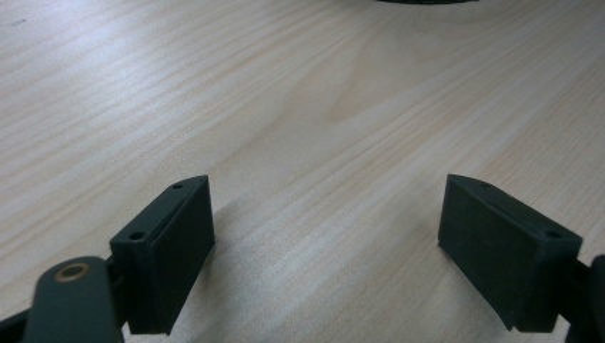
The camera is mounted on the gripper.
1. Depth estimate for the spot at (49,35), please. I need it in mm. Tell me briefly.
About 159 millimeters.
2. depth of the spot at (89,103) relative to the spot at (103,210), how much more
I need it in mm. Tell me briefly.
The spot at (89,103) is farther by 25 millimeters.
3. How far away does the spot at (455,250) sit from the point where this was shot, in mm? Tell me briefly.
Its depth is about 91 millimeters.
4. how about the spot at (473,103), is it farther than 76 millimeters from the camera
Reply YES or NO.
YES.
